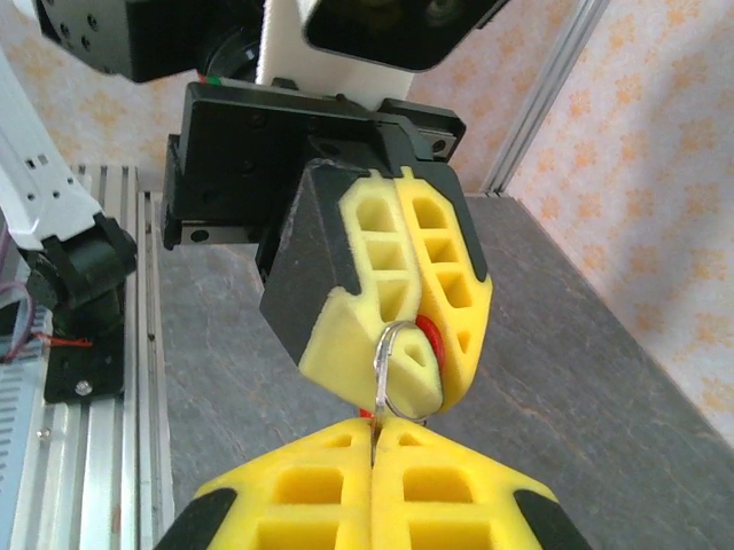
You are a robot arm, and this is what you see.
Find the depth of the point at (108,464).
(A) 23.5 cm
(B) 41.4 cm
B

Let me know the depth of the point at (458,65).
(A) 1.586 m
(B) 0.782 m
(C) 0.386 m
B

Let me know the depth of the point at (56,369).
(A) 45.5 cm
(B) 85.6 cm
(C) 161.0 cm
A

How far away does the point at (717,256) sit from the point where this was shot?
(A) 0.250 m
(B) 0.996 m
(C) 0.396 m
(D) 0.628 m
D

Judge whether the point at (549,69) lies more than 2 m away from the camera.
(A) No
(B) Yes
A

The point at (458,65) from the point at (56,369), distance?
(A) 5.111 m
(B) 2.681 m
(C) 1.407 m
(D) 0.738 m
D

